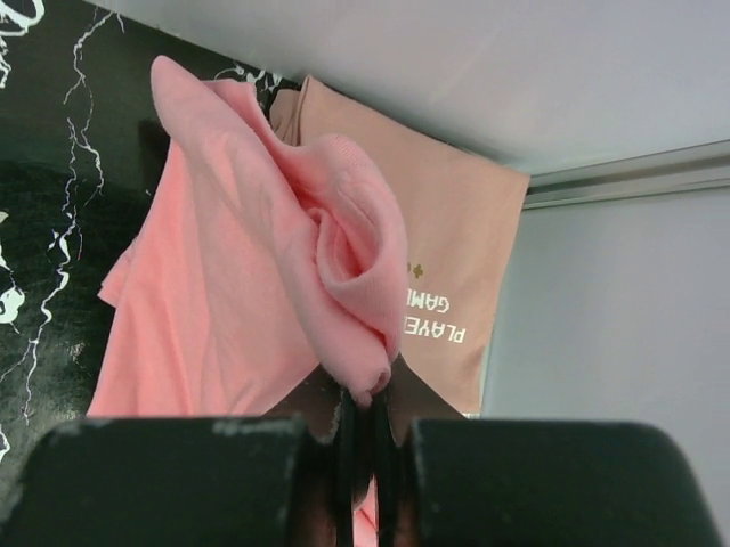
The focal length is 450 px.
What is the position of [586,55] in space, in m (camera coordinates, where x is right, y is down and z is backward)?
(0.118, -0.121, -0.240)

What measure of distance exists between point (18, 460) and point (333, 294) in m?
0.265

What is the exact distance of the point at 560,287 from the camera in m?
0.431

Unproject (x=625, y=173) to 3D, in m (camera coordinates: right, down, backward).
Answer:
(0.217, -0.089, -0.375)

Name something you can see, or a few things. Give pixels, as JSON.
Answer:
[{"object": "pink shirt", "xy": [205, 296]}]

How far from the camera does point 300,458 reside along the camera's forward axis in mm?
38

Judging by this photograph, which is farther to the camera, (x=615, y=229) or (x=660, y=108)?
(x=615, y=229)

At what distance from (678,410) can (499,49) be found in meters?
0.289

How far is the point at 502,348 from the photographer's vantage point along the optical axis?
0.484 meters

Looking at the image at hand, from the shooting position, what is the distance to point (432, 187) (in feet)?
1.147

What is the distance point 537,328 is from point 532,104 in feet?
0.747

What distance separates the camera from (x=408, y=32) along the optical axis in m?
0.247

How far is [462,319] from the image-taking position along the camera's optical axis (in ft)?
1.241

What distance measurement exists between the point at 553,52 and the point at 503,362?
32.1cm

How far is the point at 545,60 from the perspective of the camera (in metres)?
0.252

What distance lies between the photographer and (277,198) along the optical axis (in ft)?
0.440

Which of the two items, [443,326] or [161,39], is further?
[443,326]

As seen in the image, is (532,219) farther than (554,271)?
Yes
